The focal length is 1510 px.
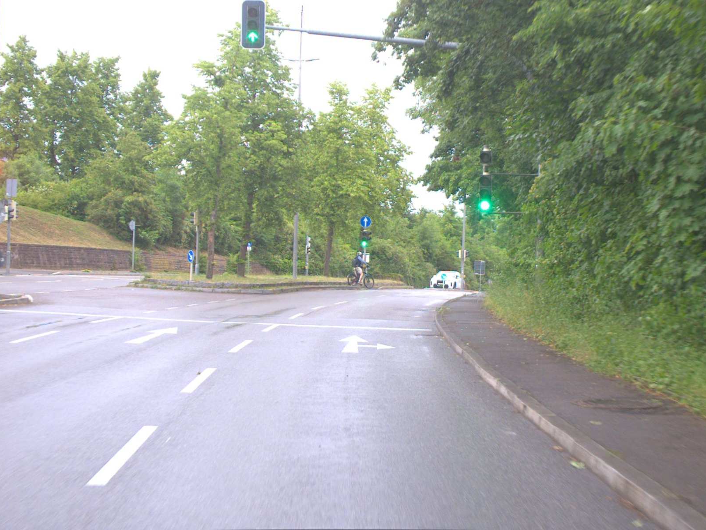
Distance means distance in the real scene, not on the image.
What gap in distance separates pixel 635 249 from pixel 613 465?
12.3m

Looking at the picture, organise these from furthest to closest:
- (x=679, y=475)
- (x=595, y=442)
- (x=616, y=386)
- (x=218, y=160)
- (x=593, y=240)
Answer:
(x=218, y=160) > (x=593, y=240) > (x=616, y=386) > (x=595, y=442) > (x=679, y=475)

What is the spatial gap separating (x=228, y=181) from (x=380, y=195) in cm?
2491

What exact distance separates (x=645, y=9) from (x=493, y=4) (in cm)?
523

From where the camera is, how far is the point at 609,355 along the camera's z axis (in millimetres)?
18018

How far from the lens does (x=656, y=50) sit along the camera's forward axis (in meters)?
17.2

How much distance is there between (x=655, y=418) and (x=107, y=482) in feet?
17.6

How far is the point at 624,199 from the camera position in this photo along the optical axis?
2275 cm

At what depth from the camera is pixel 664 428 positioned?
12401 mm

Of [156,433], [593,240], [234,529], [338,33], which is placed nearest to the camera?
[234,529]

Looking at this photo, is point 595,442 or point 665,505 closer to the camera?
point 665,505

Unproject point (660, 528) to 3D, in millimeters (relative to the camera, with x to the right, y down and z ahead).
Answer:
(1696, 1444, 8360)

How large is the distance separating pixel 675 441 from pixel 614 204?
1165 cm

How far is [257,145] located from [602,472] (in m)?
46.4

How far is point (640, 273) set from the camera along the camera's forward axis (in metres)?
19.6

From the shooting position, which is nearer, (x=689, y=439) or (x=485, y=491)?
(x=485, y=491)

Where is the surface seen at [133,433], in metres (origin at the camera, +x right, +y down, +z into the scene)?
(-1.77, 1.35, 12.19)

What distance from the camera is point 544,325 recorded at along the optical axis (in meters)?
27.2

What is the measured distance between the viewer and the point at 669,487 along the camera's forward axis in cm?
920

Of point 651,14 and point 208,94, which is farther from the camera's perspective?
point 208,94

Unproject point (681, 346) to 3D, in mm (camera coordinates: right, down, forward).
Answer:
(3610, 884, 16688)

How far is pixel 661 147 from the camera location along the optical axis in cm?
1609

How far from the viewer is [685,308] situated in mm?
17938
